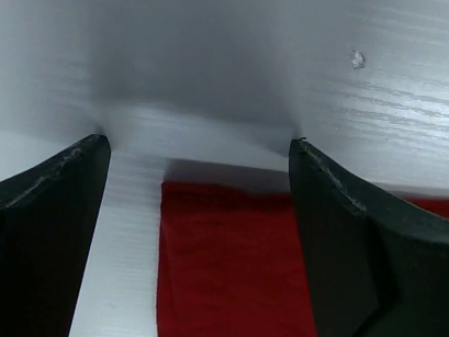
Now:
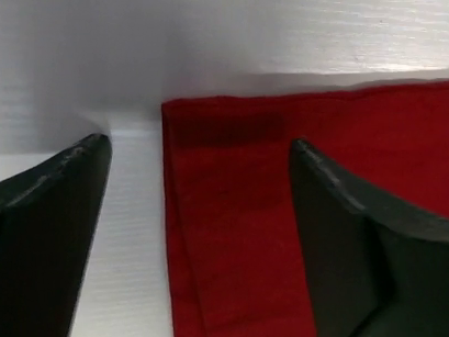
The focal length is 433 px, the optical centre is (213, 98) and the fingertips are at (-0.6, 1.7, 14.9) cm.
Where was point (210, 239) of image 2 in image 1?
[197, 299]
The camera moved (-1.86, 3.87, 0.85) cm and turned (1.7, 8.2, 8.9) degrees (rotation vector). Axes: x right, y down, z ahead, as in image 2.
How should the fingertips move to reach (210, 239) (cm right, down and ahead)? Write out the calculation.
Same point in image 1: (197, 299)
Lens distortion: small
Without the rotation = (197, 299) rotated by (-1.7, -8.2, -8.9) degrees = (167, 322)
Disparity in y = 322 − 239 = 83 px
Pixels from centre = 322 − 98 = 224 px
Depth = (focal length × move down − pixels from centre × move ahead) ÷ disparity = (433 × 3.87 − 224 × 0.85) ÷ 83 = (1675.71 − 190.4) ÷ 83 = 1485.31 ÷ 83 = 17.9 cm
Right of the camera = (x − centre x) × depth ÷ focal length = (210 − 213) × 17.9 ÷ 433 = -0.1 cm
Down from the camera = (y − centre y) × depth ÷ focal length = (239 − 98) × 17.9 ÷ 433 = 5.8 cm
From the fingertips = (right, down, depth) − fingertips = (-0.1, 5.8, 17.9) − (-0.6, 1.7, 14.9) = (0.5, 4.1, 3.0) cm
Would the fingertips close on that exact spot? no
